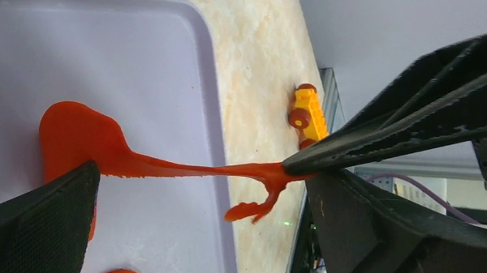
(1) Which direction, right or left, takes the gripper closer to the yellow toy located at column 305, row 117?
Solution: Right.
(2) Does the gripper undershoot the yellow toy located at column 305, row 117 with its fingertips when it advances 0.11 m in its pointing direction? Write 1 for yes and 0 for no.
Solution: 1
